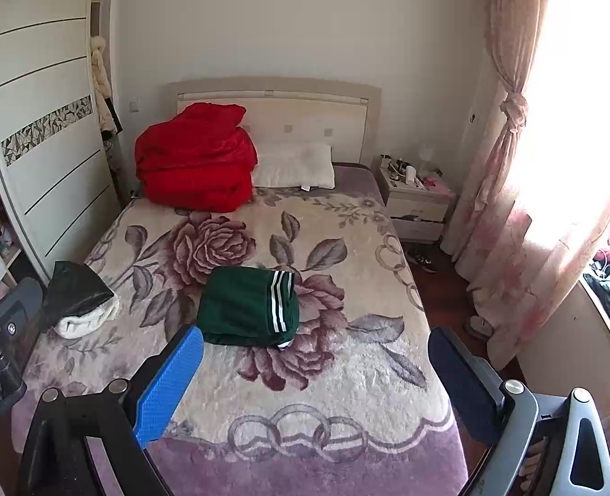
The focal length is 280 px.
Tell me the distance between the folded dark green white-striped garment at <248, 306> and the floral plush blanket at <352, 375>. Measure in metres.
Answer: That's roughly 0.368 metres.
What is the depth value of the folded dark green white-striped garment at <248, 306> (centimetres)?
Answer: 80.7 centimetres or so.
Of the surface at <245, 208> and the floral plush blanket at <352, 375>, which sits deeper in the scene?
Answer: The surface at <245, 208> is the more distant one.
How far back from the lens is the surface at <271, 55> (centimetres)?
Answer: Somewhere near 140.9 centimetres.
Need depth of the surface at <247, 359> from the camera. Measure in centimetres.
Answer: Roughly 74.8 centimetres from the viewpoint.
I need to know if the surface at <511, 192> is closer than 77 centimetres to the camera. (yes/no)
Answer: no
